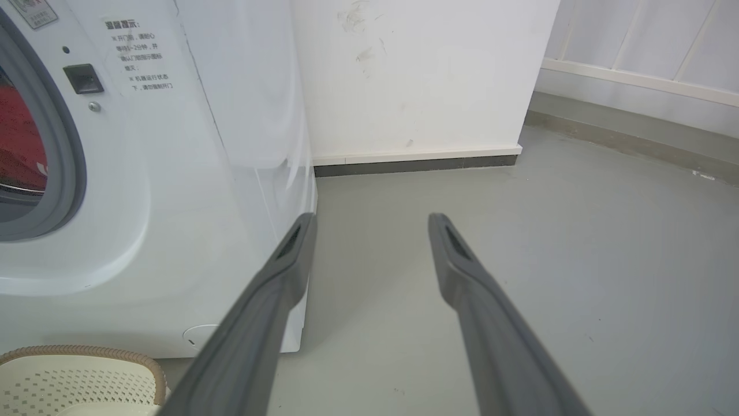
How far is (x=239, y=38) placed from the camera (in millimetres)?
300

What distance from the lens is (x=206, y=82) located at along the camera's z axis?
0.734 ft

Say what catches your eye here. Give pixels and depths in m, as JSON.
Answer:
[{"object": "white wall", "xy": [416, 74], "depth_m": 0.804}]

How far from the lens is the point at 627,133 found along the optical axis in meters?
1.07

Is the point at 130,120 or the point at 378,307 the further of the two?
the point at 378,307

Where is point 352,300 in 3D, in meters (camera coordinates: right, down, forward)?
(-0.035, 0.203, 0.608)

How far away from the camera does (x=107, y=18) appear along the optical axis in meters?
0.18

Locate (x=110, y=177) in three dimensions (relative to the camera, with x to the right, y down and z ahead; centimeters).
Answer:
(-25.8, -2.7, 27.8)

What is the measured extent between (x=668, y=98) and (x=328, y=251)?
1.49 metres

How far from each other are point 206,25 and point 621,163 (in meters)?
1.29

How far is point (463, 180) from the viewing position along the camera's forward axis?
3.087 feet

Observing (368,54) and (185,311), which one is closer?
(185,311)

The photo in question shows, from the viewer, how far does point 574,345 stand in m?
0.52

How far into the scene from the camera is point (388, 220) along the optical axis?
2.634ft

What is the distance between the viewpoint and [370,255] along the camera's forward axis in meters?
0.70

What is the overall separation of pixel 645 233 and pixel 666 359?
1.224 ft

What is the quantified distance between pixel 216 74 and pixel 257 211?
0.484ft

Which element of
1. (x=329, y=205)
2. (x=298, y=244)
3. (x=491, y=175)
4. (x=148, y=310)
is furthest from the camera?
(x=491, y=175)
